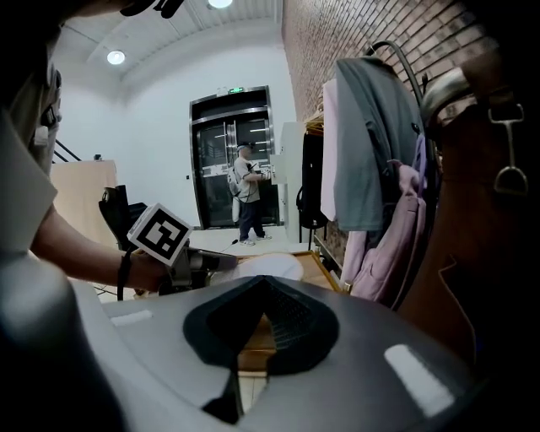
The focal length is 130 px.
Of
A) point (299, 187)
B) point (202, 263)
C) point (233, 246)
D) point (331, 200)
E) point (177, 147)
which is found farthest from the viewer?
point (177, 147)

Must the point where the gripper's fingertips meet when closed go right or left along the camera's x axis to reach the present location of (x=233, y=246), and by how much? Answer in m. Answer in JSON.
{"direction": "left", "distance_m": 0.565}

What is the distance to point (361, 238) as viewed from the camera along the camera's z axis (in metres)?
0.425

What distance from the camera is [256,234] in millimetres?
2233

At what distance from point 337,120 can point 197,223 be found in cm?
335.0

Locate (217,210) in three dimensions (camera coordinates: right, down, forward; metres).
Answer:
(-1.226, -0.103, 3.012)

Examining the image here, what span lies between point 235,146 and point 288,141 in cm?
153.1

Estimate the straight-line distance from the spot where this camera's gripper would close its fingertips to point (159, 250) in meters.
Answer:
0.133

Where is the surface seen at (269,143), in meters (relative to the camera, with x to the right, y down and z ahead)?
(0.052, -1.594, 2.617)

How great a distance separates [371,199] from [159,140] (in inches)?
161.06

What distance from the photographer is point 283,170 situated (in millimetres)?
1724

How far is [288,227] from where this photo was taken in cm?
204.1

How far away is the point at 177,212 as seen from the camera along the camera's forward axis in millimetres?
2899

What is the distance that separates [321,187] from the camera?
3.303ft

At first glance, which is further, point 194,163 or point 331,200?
point 194,163

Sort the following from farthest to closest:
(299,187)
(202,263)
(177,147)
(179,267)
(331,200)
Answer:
(177,147) > (299,187) > (331,200) > (202,263) > (179,267)

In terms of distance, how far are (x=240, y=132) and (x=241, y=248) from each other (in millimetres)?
2505

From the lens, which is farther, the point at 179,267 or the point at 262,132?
the point at 262,132

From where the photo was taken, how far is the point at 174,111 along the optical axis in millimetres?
2214

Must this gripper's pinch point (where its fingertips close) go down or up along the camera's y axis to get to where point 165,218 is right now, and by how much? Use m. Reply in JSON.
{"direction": "up", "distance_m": 0.048}

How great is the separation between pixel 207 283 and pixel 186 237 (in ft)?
0.342

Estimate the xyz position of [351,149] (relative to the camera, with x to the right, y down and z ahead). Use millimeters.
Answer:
(200, -155, 252)

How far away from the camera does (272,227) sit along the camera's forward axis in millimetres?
2818

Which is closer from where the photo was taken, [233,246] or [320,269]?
[320,269]

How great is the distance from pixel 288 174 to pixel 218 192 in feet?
6.137

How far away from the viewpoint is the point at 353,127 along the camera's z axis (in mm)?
235

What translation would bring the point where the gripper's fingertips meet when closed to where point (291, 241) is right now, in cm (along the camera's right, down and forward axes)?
(39.0, 37.4, 186.2)
